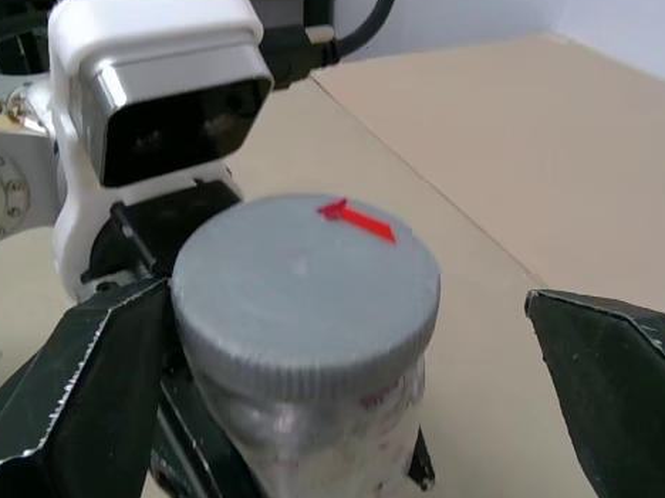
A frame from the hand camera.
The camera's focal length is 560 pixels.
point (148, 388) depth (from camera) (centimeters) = 7.9
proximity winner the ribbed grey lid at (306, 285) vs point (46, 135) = ribbed grey lid at (306, 285)
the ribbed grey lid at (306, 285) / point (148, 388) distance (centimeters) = 3.1
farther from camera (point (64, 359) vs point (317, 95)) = point (317, 95)
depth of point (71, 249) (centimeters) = 17.3
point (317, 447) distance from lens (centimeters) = 9.4
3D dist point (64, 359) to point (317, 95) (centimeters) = 56.8
